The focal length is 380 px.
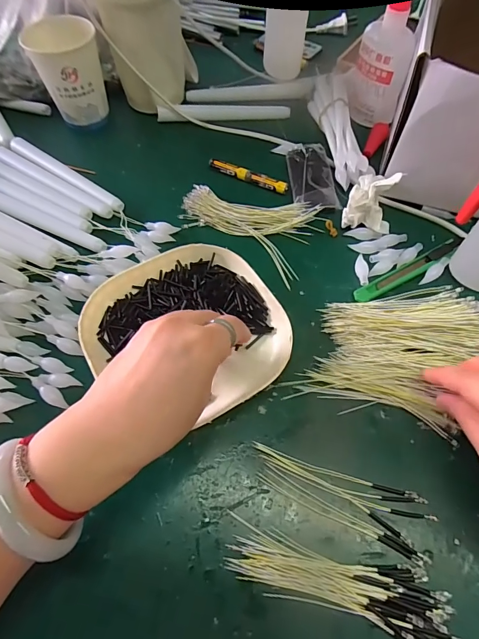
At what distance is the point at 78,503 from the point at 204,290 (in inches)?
6.81

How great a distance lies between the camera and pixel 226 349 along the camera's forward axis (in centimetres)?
21.9

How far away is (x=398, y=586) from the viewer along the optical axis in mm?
214

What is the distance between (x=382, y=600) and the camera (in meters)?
0.21

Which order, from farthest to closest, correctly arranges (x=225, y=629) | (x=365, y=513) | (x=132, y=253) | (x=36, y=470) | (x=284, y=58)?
(x=284, y=58), (x=132, y=253), (x=365, y=513), (x=225, y=629), (x=36, y=470)

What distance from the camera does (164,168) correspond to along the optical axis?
39.5 centimetres

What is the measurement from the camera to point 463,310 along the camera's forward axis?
29.1cm

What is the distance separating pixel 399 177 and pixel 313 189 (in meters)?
0.08

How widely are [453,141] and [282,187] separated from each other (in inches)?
5.74

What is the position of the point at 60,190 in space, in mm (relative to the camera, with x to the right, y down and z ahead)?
(-173, -124, 365)

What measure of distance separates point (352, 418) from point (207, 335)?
0.13 meters

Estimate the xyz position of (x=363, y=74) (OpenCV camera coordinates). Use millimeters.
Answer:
(128, -253, 390)

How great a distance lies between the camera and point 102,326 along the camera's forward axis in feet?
0.97

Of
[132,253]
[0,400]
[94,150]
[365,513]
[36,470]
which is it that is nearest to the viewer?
[36,470]

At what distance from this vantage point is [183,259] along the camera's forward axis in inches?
12.65

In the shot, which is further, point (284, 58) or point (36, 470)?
point (284, 58)

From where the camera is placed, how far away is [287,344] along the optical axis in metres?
0.27

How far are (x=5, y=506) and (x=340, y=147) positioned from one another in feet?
1.26

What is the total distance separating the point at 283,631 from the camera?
8.19 inches

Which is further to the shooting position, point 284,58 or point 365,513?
point 284,58

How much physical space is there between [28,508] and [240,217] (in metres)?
0.27

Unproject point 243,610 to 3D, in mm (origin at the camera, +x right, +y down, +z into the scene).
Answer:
(2, 163, 213)

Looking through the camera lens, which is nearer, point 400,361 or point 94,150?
point 400,361
